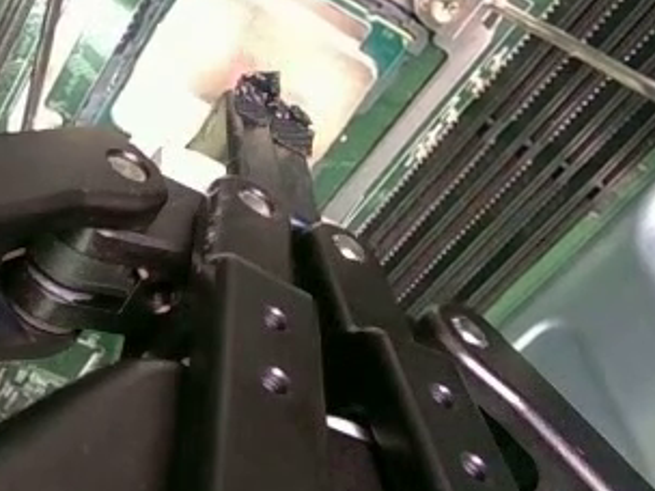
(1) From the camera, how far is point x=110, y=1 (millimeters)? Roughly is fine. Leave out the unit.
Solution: 159
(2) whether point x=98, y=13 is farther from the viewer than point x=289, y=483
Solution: Yes
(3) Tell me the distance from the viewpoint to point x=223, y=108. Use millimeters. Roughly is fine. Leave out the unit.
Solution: 160
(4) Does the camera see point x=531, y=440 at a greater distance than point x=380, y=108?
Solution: No
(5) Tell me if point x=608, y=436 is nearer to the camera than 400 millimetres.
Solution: Yes
